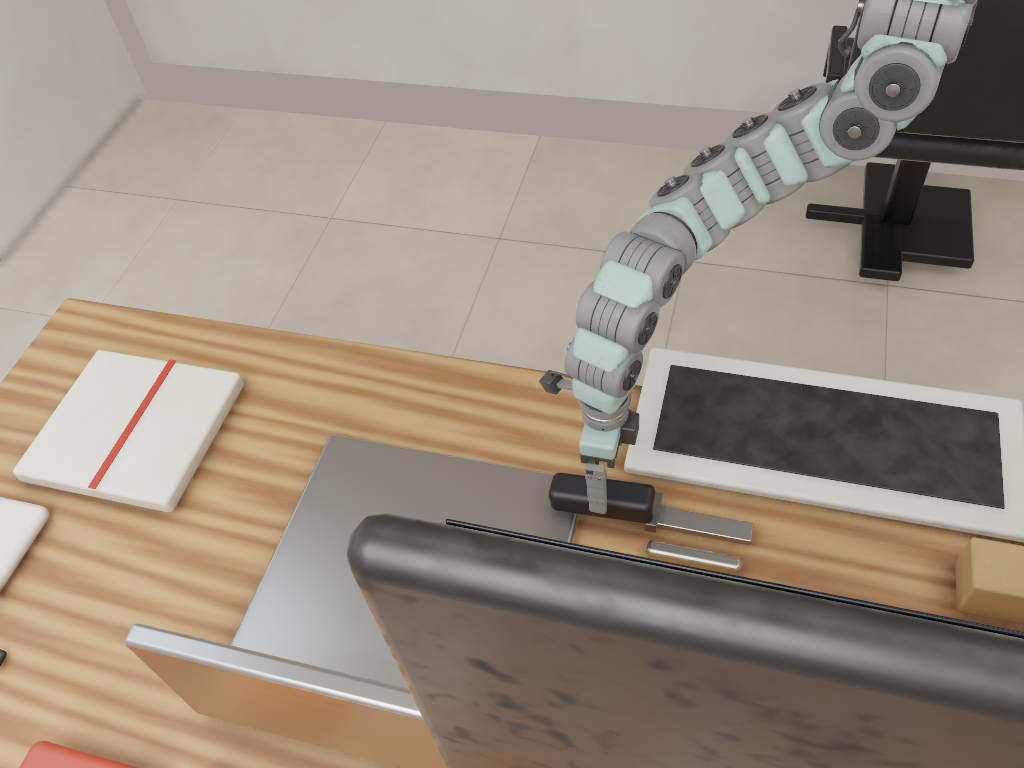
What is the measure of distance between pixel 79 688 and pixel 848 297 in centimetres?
222.7

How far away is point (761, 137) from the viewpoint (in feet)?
3.76

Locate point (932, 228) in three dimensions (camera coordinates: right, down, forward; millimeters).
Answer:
(1242, -459, 2688)

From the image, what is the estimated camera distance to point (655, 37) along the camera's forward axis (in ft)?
10.33

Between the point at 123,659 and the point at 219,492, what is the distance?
29.5 centimetres

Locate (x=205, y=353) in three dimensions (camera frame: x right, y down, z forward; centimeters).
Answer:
(-57.5, -5.7, 170.9)

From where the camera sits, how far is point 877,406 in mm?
1471

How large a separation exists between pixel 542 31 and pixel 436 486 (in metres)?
2.29

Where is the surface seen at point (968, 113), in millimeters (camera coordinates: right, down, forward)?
(1079, -640, 2152)

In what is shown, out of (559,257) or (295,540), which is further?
(559,257)

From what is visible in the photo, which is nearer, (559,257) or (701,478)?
(701,478)

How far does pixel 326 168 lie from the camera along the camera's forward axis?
129.26 inches

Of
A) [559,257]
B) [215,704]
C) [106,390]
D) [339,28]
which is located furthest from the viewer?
[339,28]

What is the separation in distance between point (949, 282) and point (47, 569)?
8.033ft

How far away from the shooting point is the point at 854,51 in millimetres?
2122

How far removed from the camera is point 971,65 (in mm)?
2062

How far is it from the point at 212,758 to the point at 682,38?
2725 mm

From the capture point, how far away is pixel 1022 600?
3.957 feet

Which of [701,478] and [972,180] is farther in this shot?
[972,180]

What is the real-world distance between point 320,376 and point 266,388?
99 millimetres

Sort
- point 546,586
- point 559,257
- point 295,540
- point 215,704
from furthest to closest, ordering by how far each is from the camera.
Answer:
1. point 559,257
2. point 295,540
3. point 215,704
4. point 546,586

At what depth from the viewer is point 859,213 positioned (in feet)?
9.04

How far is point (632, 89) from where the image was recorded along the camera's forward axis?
3.33 metres
